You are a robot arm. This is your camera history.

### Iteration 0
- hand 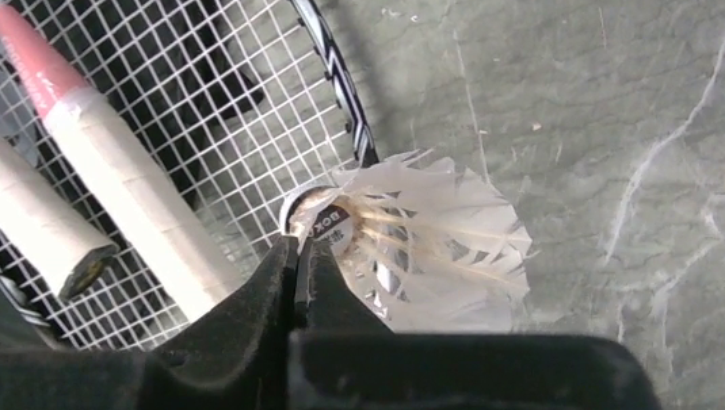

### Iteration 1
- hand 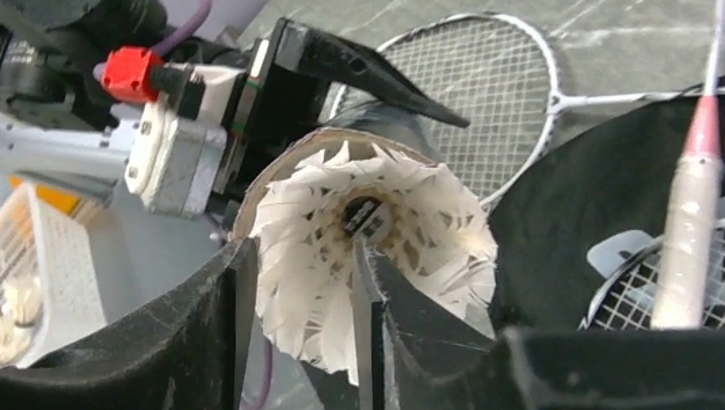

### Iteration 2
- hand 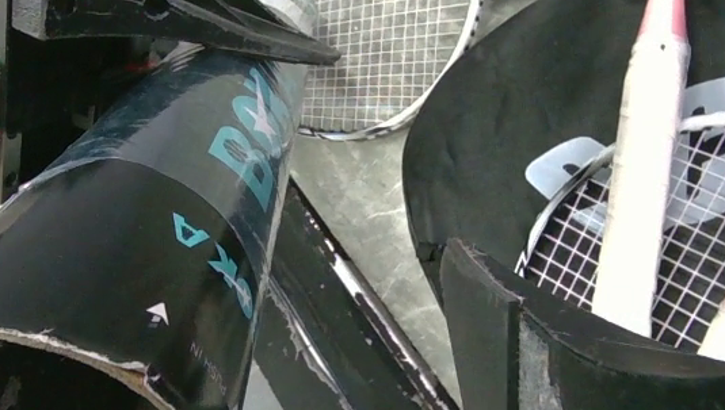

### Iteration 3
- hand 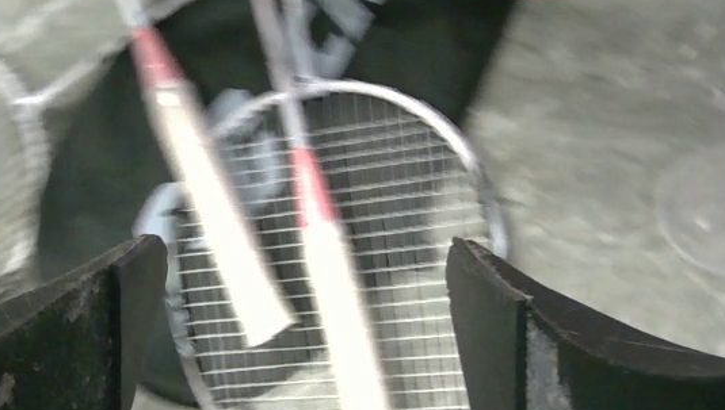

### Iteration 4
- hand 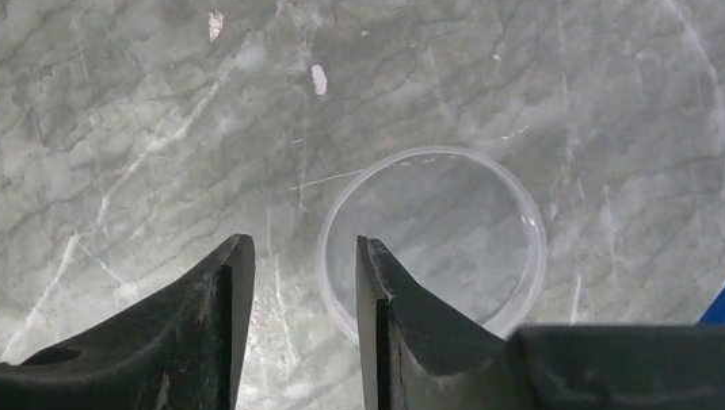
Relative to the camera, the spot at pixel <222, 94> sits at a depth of 16.0 centimeters.
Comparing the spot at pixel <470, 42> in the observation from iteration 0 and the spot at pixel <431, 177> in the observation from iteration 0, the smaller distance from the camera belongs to the spot at pixel <431, 177> in the observation from iteration 0.
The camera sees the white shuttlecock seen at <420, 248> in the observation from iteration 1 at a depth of 17.2 centimeters.
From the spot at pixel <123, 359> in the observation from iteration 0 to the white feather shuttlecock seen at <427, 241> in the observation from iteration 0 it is 14.1 centimeters.
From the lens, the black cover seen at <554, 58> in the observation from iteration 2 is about 33.7 centimeters away.
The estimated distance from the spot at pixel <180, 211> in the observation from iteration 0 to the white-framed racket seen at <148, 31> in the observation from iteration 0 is 7.1 centimeters.
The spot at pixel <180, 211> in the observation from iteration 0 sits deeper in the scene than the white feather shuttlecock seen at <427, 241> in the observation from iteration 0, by 4.6 centimeters.
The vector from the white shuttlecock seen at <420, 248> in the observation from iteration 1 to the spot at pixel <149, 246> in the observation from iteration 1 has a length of 64.7 centimeters.
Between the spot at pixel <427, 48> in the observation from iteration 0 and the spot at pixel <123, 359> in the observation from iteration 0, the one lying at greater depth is the spot at pixel <427, 48> in the observation from iteration 0.
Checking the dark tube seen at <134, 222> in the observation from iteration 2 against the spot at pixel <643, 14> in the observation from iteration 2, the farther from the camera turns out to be the spot at pixel <643, 14> in the observation from iteration 2.
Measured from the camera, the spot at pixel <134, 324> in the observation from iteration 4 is 8.7 centimeters away.
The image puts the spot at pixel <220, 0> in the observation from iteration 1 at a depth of 74.5 centimeters.
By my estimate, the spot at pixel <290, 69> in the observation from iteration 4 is 16.0 centimeters from the camera.
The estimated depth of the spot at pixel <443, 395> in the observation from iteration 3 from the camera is 34.3 centimeters.
